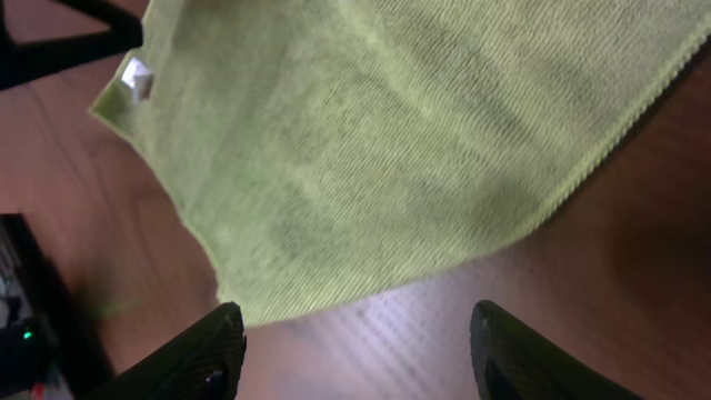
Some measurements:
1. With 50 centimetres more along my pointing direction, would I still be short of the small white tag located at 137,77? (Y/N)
N
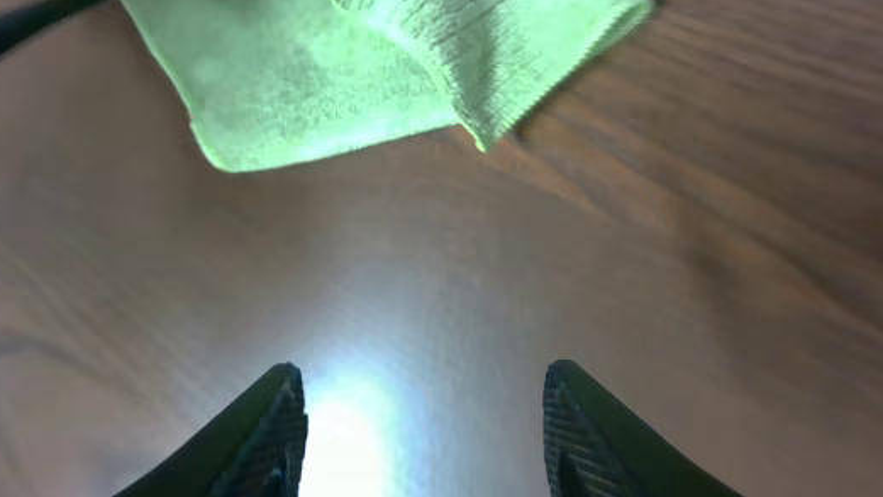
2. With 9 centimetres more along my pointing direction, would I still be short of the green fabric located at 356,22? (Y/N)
Y
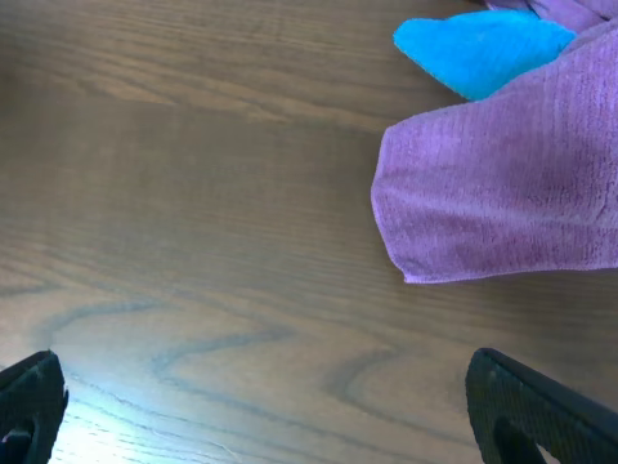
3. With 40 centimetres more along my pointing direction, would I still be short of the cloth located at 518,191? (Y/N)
N
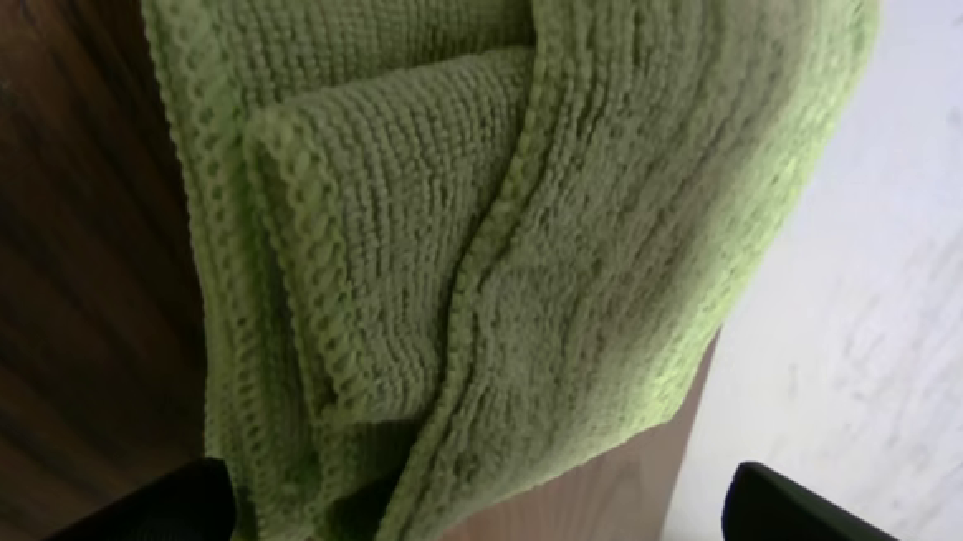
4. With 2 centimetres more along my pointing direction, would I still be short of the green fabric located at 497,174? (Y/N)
N
